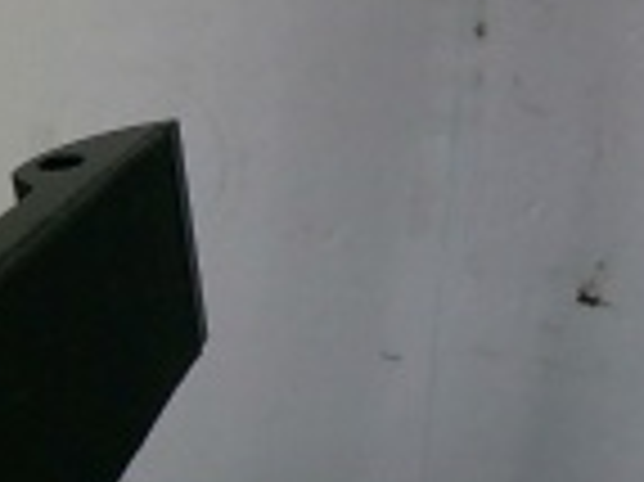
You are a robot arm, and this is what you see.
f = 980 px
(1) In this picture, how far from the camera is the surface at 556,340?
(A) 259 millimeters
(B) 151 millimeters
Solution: (A)
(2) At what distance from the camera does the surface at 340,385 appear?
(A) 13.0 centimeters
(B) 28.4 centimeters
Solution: (B)
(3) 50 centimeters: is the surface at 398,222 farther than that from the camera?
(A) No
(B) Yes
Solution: (A)
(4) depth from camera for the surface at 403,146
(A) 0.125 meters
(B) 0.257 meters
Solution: (B)
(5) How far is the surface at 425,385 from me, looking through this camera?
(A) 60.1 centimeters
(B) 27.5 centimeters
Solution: (B)
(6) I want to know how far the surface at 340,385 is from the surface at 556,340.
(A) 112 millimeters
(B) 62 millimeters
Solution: (B)
